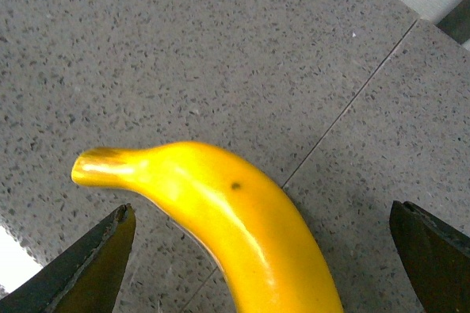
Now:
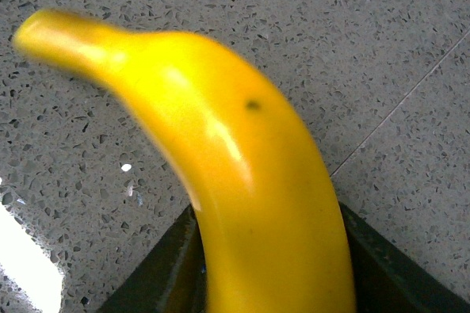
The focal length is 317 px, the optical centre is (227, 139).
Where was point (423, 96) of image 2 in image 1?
[338, 134]
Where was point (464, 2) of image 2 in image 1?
[369, 48]
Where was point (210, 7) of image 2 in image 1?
[149, 98]
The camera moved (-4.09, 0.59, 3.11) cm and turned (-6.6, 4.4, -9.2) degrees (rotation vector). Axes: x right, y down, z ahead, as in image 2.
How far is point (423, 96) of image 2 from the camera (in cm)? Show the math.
In image 1: (338, 134)
Lens distortion: small
Without the rotation = (338, 134) rotated by (6.6, -4.4, 9.2) degrees = (314, 114)
Disparity in x = 314 − 423 = -109 px
Pixels from centre = 314 − 227 = 87 px
Depth = (focal length × move right − pixels from centre × move ahead) / disparity = (317 × (-4.09) − 87 × 3.11) / (-109) = (-1296.53 − 270.57) / (-109) = -1567.1 / (-109) = 14.4 cm
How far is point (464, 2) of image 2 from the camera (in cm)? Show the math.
In image 1: (369, 48)
Lens distortion: small
Without the rotation = (369, 48) rotated by (6.6, -4.4, 9.2) degrees = (361, 33)
Disparity in x = 361 − 464 = -103 px
Pixels from centre = 361 − 227 = 134 px
Depth = (focal length × move right − pixels from centre × move ahead) / disparity = (317 × (-4.09) − 134 × 3.11) / (-103) = (-1296.53 − 416.74) / (-103) = -1713.27 / (-103) = 16.6 cm
